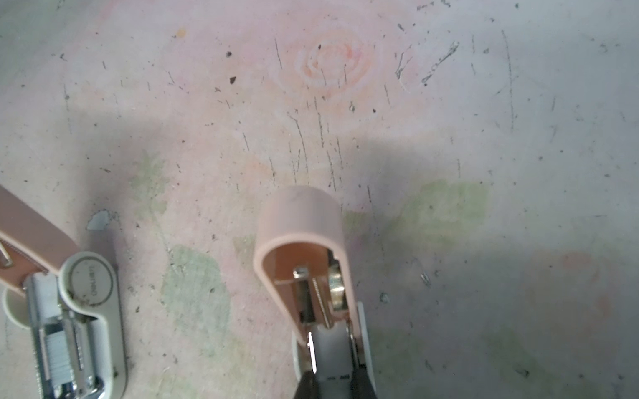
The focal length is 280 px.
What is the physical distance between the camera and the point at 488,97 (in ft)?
0.447

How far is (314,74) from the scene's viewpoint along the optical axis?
0.499 ft

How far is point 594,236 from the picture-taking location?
0.114 m

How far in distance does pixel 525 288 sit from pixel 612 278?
0.116ft

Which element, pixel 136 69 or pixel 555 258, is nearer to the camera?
pixel 555 258

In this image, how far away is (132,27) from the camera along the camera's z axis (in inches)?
6.92

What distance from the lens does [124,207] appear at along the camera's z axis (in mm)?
148

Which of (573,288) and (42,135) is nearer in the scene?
(573,288)

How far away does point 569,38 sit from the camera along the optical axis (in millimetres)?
138

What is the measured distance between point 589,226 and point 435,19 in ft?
0.385

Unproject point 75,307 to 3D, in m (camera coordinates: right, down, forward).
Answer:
(-0.099, 0.042, 0.116)

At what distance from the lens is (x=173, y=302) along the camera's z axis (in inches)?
5.20

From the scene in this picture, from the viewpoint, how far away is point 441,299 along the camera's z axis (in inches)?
4.57

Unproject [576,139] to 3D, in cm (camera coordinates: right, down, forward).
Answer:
(11.7, -2.5, 12.6)

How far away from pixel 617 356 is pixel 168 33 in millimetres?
259

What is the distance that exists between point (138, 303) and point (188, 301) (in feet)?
0.083

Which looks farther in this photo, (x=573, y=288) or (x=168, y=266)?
(x=168, y=266)
